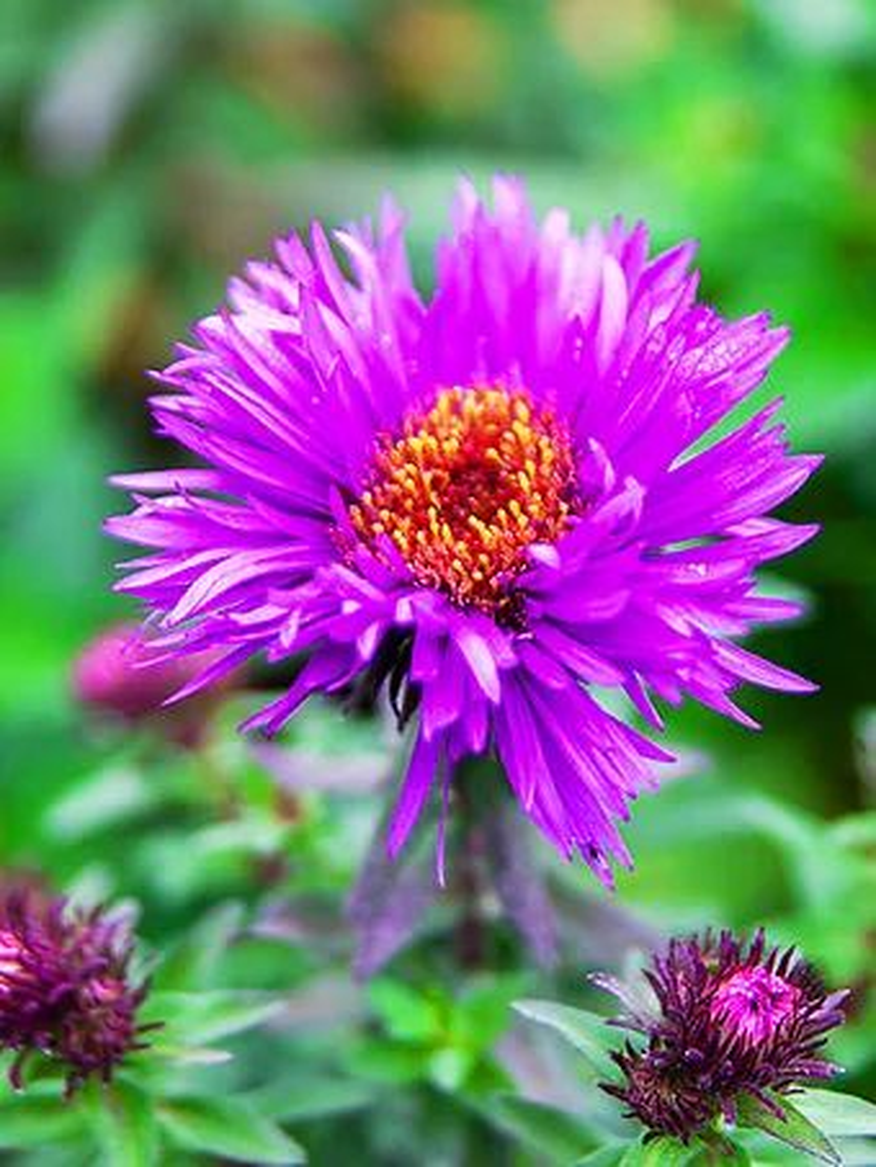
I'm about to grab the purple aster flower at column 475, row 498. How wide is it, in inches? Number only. 1.5
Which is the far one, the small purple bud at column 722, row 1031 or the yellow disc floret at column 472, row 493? yellow disc floret
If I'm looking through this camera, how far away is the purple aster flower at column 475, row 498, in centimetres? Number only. 15.6
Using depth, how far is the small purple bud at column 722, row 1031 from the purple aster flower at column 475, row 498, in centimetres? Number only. 4.0
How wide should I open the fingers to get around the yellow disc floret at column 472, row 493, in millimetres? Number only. 13
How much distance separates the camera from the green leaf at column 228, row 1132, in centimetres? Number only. 15.4
